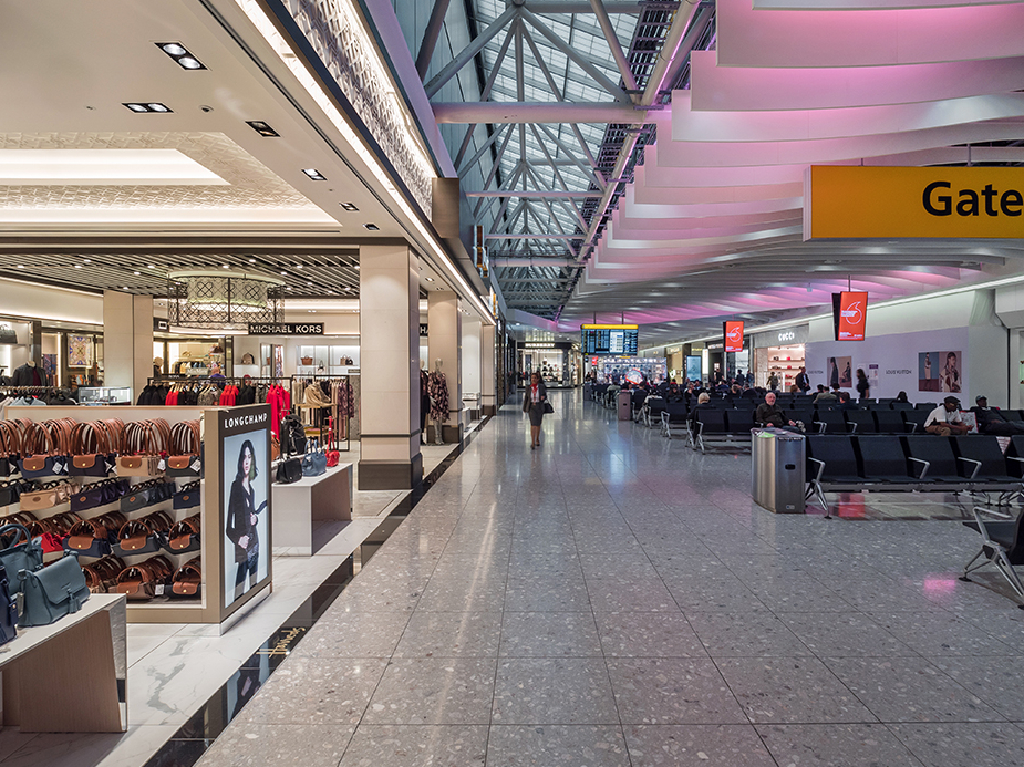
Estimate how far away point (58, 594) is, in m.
2.602
